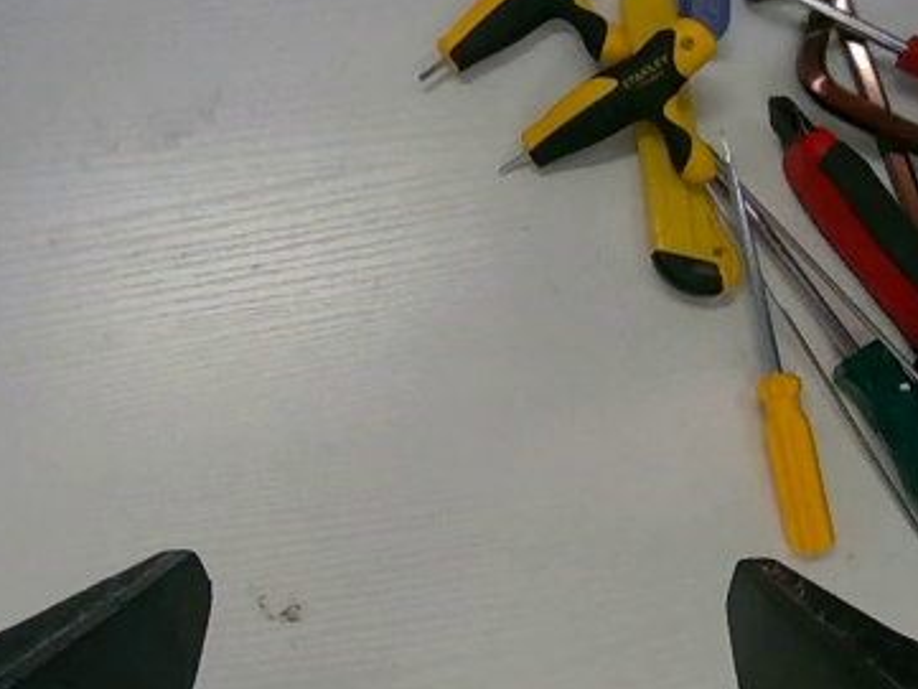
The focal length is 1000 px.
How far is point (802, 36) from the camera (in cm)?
39.4
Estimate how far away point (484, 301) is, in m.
0.38
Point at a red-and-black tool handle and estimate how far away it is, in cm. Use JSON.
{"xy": [906, 275], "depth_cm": 36.2}
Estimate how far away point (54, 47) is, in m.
0.38
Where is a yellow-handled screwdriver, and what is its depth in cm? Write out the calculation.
Location: (794, 453)
Endpoints: (724, 143), (815, 555)
Apparent size = √((815 - 724)² + (555 - 143)²) = 422 px
True size ≈ 16.3 cm
Distance from the camera = focal length × true size / apparent size = 1000 × 16.3 / 422 = 38.6 cm
